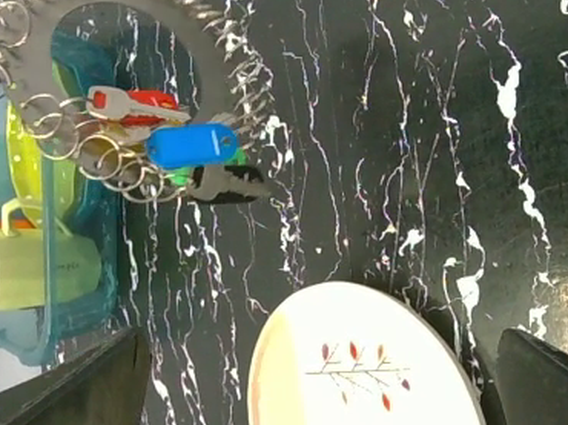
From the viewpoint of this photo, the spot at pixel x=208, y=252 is 52.4 cm away.
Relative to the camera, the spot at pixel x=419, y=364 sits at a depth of 34.9 cm.
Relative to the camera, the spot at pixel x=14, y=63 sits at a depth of 27.6 cm.
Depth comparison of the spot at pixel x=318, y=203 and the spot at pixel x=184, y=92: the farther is the spot at pixel x=184, y=92.
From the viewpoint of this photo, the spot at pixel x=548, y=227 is 29.9 cm away.
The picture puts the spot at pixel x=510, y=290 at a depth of 31.4 cm.
